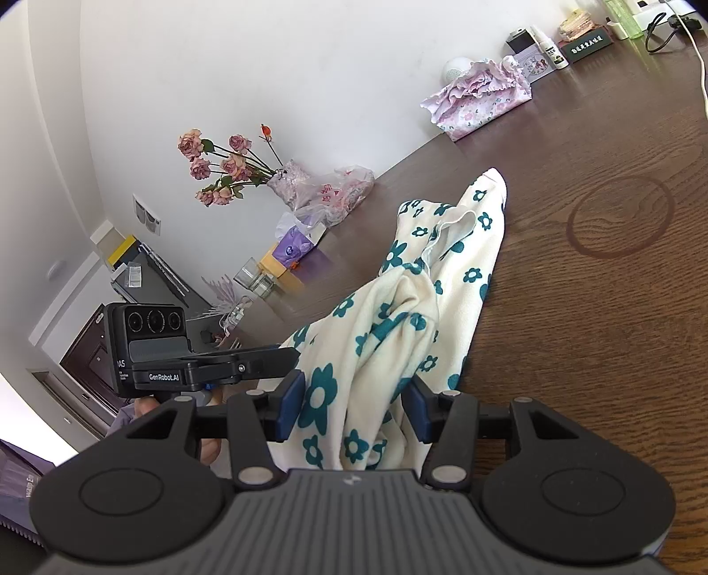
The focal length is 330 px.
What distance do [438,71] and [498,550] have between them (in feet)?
2.751

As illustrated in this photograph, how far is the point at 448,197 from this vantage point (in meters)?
0.384

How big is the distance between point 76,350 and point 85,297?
2.186 ft

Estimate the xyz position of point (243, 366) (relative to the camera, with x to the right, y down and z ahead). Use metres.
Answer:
(-0.073, 0.044, 0.206)

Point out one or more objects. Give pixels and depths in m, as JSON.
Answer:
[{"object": "garment", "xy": [416, 301], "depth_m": 0.130}, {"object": "table", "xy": [597, 354], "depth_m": 0.114}]

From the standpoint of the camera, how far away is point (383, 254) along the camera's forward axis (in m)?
0.418

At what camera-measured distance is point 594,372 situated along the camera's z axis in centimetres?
11.0

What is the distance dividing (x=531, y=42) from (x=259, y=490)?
28.41 inches

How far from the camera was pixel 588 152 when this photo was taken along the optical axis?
206mm

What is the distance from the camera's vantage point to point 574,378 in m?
0.116

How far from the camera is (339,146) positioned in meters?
0.942

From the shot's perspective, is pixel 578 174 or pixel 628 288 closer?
pixel 628 288

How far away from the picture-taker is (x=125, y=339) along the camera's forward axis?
0.236 metres

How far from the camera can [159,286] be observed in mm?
2955

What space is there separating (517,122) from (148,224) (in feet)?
9.246

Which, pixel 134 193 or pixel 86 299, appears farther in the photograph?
pixel 86 299

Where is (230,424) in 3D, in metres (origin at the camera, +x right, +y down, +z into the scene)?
(-0.031, 0.031, 0.074)

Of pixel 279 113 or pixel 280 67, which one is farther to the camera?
pixel 279 113
